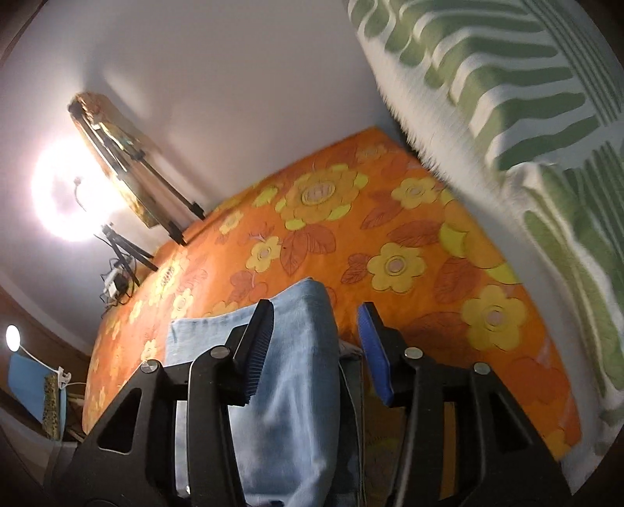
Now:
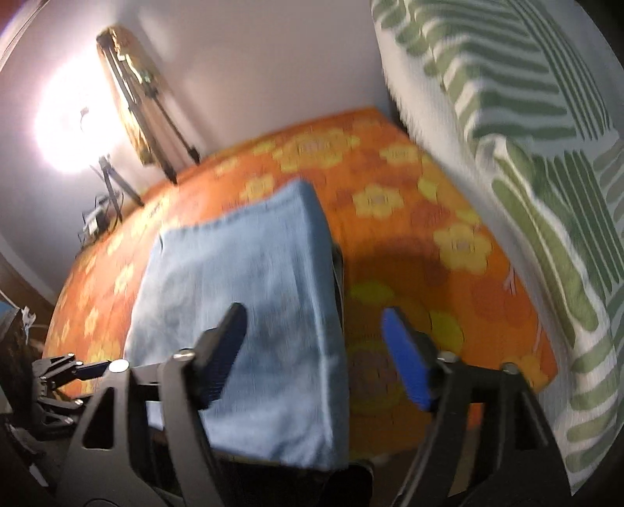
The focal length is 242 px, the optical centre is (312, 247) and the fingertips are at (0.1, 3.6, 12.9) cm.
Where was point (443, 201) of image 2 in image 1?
[471, 257]
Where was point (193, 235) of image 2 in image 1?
[203, 330]
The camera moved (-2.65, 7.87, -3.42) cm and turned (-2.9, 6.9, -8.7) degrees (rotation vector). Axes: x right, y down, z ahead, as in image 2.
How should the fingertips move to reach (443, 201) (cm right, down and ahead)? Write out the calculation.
In image 1: (471, 257)
Lens distortion: too large to triangulate
Depth by eye ≈ 26.6 cm
Right of the camera ≈ 16.3 cm
Down from the camera ≈ -5.7 cm
Offset = (right, down, depth) - fingertips = (16.3, -5.7, 26.6) - (0.1, 3.6, 12.9) = (16.2, -9.3, 13.7) cm
Between the fingers? no
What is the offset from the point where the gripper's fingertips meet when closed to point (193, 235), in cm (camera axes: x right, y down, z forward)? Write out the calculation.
In image 1: (203, 330)
Lens distortion: too large to triangulate
Depth by eye ≈ 27.0 cm
Right of the camera ≈ -14.6 cm
Down from the camera ≈ -1.4 cm
Offset = (right, down, depth) - fingertips = (-14.6, -1.4, 27.0) - (0.1, 3.6, 12.9) = (-14.7, -5.0, 14.1) cm
Between the fingers? no
